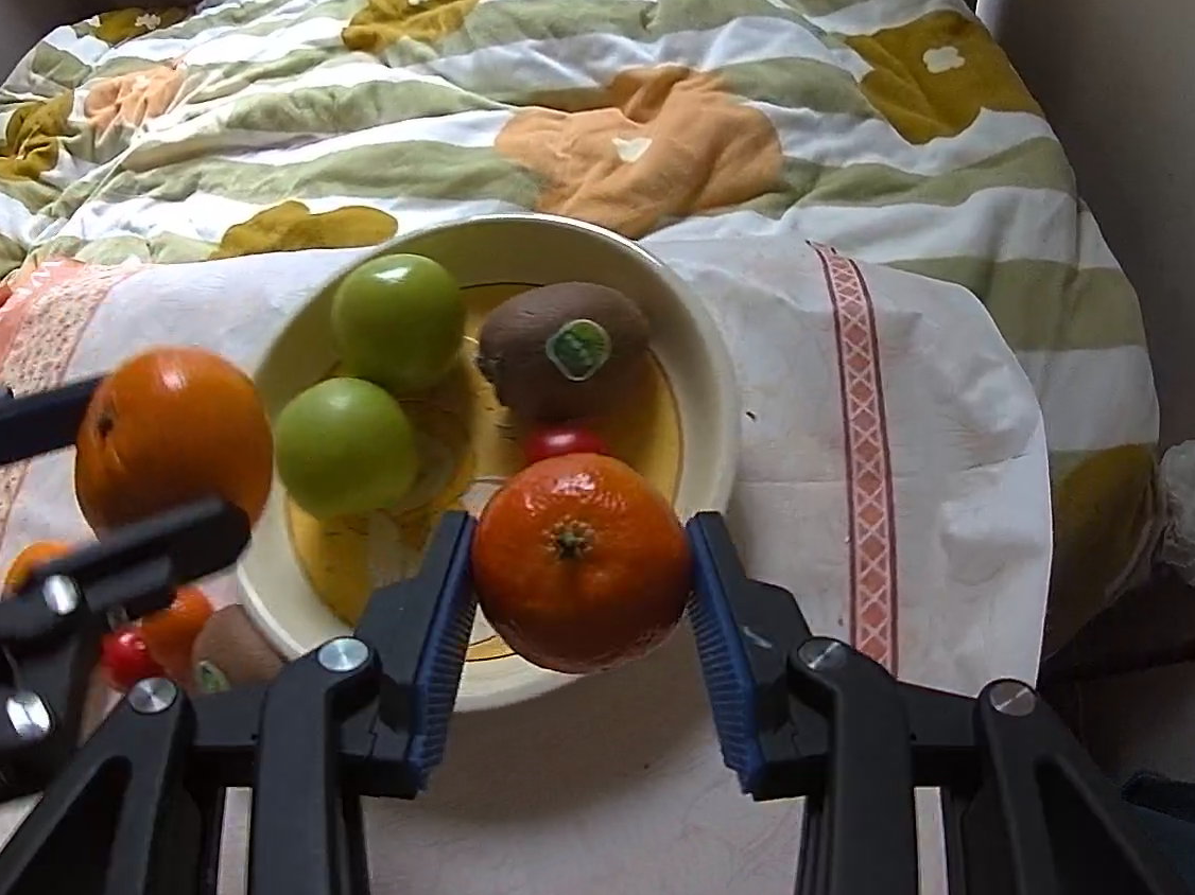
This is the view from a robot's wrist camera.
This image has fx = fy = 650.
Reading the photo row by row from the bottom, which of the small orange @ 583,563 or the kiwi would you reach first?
The small orange
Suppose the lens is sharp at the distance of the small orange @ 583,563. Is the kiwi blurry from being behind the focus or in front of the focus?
Behind the focus
